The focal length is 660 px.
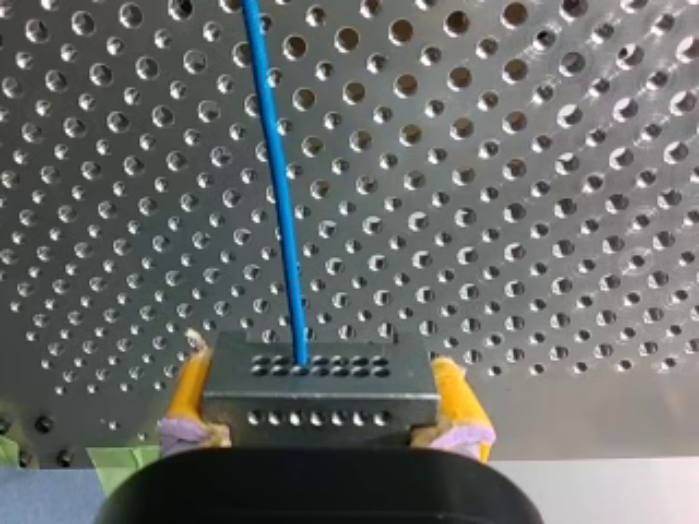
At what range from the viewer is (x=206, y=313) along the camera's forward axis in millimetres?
328

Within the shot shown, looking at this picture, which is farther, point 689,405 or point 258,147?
point 689,405

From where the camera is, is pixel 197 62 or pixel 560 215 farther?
pixel 560 215

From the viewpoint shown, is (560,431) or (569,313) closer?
(569,313)

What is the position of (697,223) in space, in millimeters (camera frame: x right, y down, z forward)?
(143, -16, 281)

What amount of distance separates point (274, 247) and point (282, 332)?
0.05m

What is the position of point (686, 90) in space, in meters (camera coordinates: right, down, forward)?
(0.124, -0.063, 0.252)

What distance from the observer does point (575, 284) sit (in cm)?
30.2

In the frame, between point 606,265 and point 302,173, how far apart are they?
0.454ft

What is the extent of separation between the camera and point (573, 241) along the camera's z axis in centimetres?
29.0

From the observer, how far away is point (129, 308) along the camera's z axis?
1.083ft

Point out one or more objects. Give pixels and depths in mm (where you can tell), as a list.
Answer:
- blue cable (278, 197)
- perforated table (555, 164): 272 mm
- connector (317, 372)

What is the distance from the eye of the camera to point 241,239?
0.30 m

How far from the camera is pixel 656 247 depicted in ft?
0.95

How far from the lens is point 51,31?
0.26 metres

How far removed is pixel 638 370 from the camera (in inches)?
12.87

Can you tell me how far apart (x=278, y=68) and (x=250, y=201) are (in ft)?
0.20

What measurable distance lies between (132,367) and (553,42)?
0.26 metres
